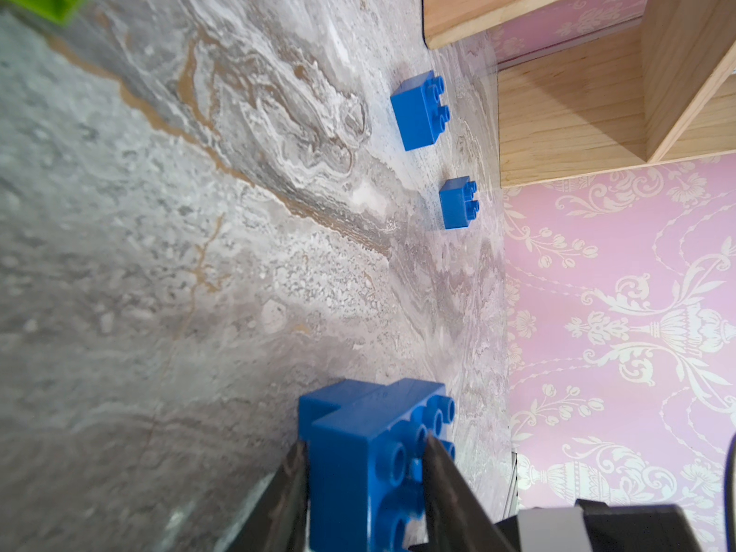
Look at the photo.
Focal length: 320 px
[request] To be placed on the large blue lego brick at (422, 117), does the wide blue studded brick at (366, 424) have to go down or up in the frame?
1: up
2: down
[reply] 1
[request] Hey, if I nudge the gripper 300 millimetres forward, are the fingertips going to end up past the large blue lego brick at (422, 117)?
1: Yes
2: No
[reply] 1
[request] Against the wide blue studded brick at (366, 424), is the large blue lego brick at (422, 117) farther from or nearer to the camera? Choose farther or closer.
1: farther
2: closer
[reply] 1
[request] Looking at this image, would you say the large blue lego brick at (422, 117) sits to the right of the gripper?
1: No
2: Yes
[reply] 2
